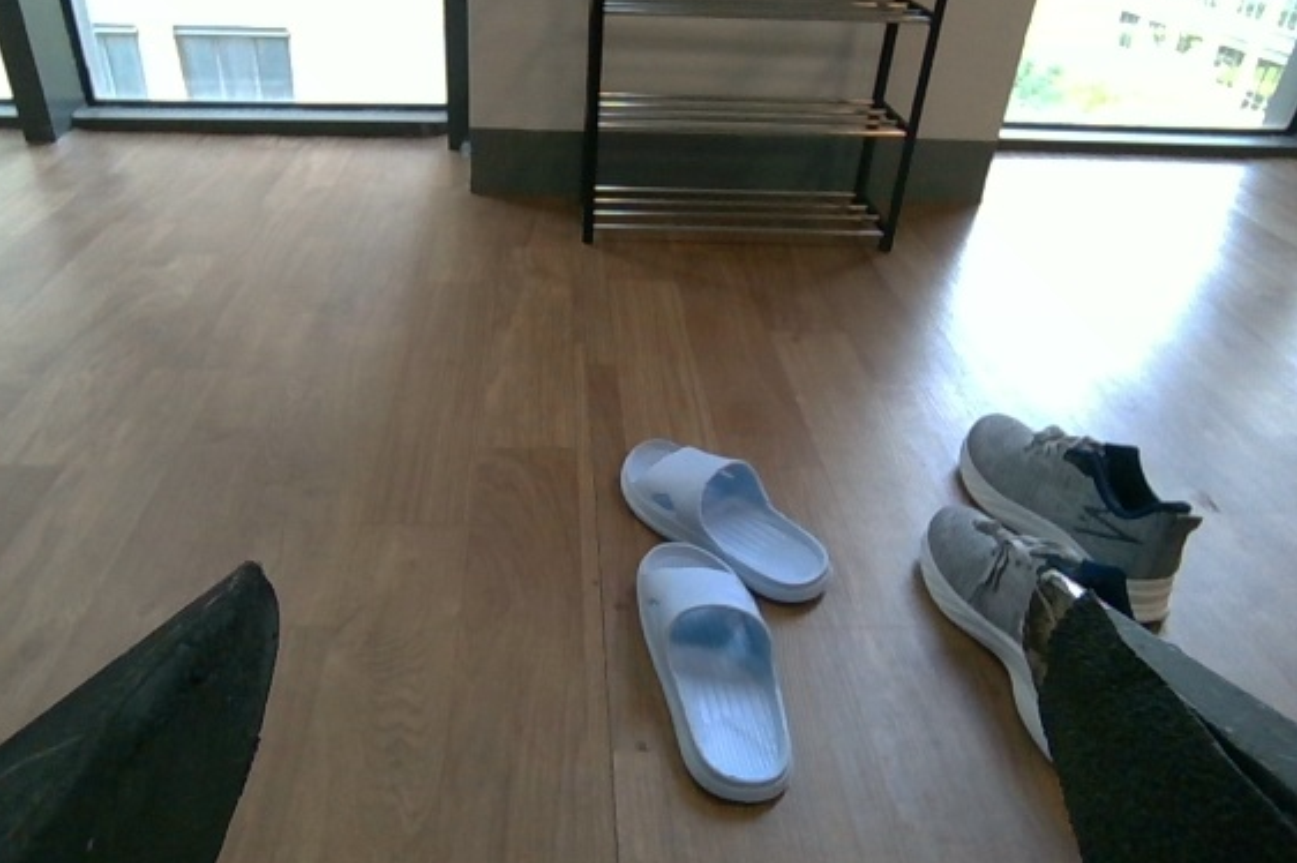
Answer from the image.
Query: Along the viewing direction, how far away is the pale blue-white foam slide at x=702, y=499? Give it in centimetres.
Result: 83.0 centimetres.
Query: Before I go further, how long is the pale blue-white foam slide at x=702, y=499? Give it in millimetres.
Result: 222 millimetres.
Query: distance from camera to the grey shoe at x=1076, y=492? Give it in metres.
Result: 0.806 metres.
